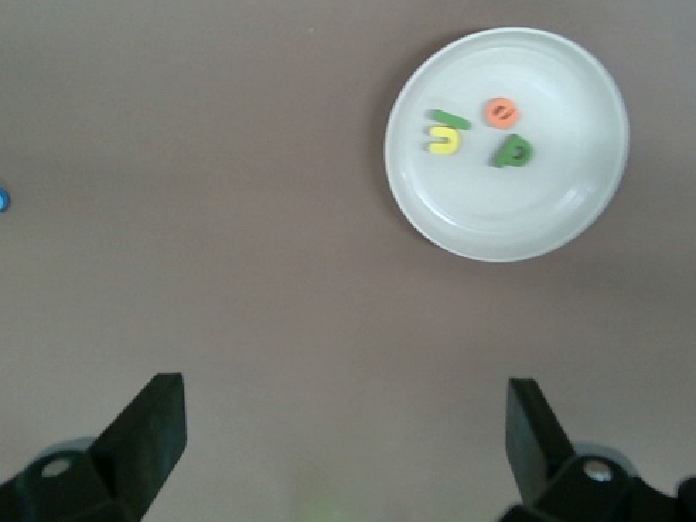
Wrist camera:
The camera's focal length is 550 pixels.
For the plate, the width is 20 cm.
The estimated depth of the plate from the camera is 47 cm.
